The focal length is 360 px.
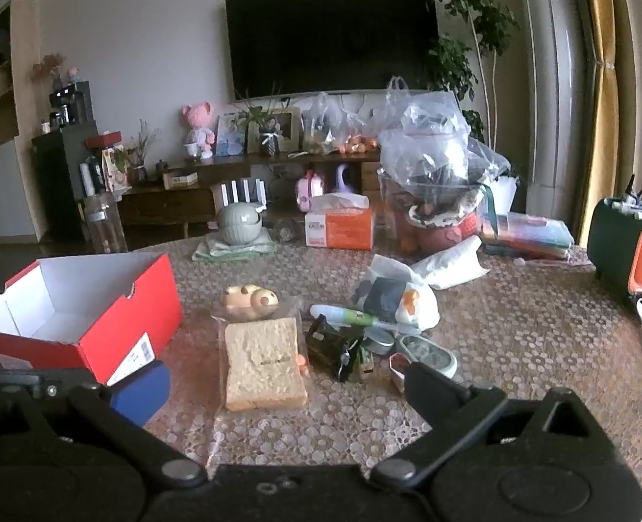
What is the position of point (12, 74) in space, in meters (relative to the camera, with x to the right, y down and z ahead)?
(-2.517, -1.632, 1.922)

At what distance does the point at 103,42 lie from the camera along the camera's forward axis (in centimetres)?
202.3

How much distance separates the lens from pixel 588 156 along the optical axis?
131.9cm

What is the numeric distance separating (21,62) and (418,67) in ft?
10.205

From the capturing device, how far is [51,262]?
0.491 metres

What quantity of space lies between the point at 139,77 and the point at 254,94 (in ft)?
3.067

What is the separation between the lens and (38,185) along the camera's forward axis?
2.396m

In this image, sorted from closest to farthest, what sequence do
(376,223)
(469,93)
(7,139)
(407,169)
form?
(407,169)
(376,223)
(469,93)
(7,139)

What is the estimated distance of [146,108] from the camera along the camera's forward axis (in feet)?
7.291

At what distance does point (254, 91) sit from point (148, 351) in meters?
1.957

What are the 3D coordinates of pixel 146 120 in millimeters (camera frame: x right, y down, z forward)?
(-1221, -1018, 2260)

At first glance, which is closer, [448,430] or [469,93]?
[448,430]

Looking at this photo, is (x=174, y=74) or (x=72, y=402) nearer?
(x=72, y=402)

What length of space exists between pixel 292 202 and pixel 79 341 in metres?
1.932

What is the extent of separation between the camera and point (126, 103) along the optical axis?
7.311 ft

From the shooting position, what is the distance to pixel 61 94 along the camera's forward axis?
209.8 cm

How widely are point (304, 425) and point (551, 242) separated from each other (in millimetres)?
579

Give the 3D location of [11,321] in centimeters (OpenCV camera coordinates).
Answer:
(-48.7, 8.9, 41.8)

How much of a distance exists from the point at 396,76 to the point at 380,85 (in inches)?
4.07

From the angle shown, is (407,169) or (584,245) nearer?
(407,169)

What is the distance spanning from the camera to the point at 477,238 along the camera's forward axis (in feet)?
1.925

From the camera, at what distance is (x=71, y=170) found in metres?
2.152

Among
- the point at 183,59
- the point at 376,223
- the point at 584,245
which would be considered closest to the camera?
the point at 376,223
